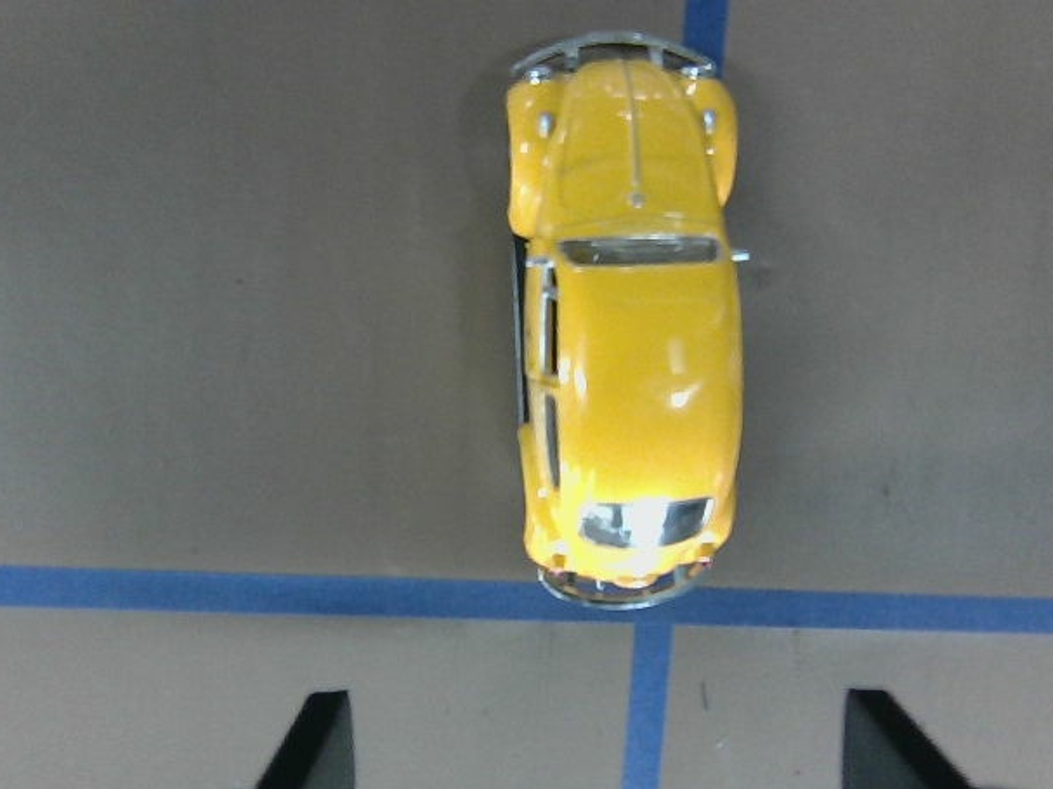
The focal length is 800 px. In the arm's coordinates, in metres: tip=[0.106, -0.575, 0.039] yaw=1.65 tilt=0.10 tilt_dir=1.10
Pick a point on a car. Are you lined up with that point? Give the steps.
Car: at (623, 117)
Spot straight below the gripper: (572, 612)
Error right in the picture ~ 0.006 m
Error up in the picture ~ 0.116 m
Picture right, in the arm's axes = (cos(yaw), sin(yaw)) = (cos(1.65), sin(1.65)) = (-0.079, 0.997)
Picture up, in the arm's axes = (-sin(yaw), cos(yaw)) = (-0.997, -0.079)
Move = error right * picture right + error up * picture up = 0.006 * (-0.079, 0.997) + 0.116 * (-0.997, -0.079) = (-0.116, -0.003) m
New position = tip + move = (0.106, -0.575) + (-0.116, -0.003) = (-0.010, -0.578) m
Length of the move = sqrt((-0.116)**2 + (-0.003)**2) = 0.116 m
Lined up (within 0.02 m)? 0.116 >= 0.02, so no
